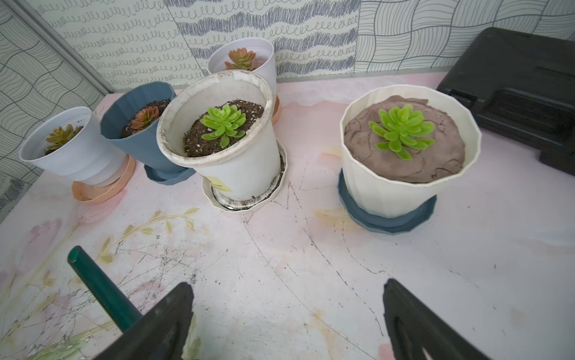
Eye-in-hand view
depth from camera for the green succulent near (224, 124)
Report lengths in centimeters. About 28.2 centimeters from the camera.
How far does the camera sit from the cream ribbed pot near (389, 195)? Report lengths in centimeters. Close to 21.9 centimeters.
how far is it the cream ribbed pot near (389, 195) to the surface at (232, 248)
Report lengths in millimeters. Close to 241 millimeters.
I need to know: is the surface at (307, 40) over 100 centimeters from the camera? No
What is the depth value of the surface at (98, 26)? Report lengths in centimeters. I'd estimate 51.6 centimeters.
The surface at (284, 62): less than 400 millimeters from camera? No
